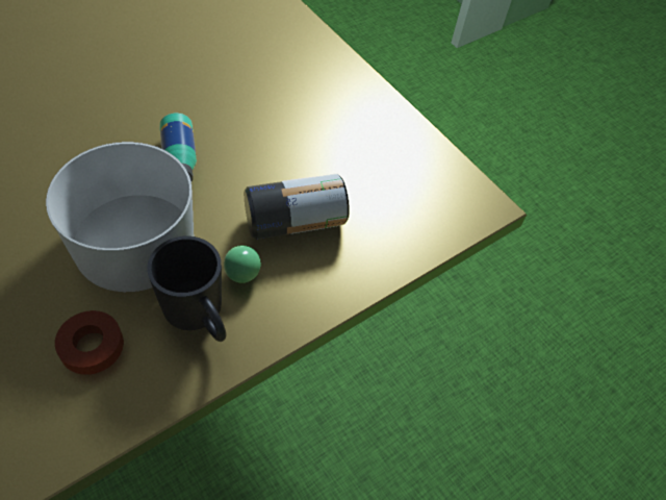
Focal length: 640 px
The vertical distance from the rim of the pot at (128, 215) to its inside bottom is 8.7 centimetres.
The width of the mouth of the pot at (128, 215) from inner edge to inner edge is 15.1 centimetres.
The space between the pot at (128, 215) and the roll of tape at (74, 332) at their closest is 3.7 centimetres.
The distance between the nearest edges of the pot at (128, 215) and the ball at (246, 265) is 4.6 centimetres.
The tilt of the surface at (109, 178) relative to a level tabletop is 86°.
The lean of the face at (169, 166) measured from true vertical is 4°.
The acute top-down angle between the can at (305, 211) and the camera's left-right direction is 15°.
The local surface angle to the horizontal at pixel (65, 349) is 0°.
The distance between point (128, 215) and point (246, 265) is 18.1 centimetres.
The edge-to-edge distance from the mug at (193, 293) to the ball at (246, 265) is 1.4 centimetres.
